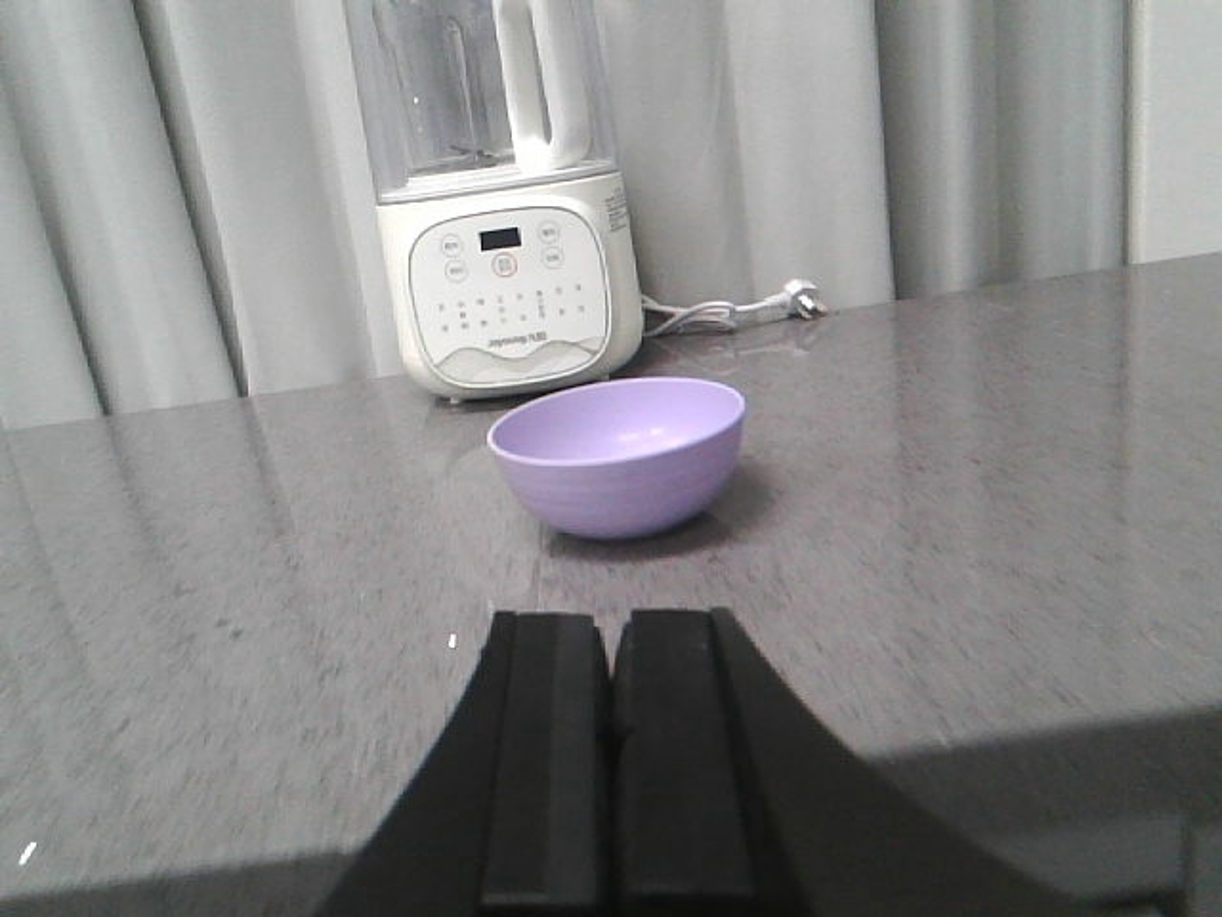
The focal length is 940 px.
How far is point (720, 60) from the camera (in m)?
0.87
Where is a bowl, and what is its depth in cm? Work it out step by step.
Position in the image: (608, 478)
Opposite edges: (503, 474), (740, 444)
Span in the image = sqrt((740 - 503)^2 + (474 - 444)^2) = 239 px
Actual span: about 11.6 cm
Distance from the camera = focal length * actual span / span in the image = 940 * 11.6 / 239 = 45.6 cm
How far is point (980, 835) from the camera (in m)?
0.31
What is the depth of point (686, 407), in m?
0.53
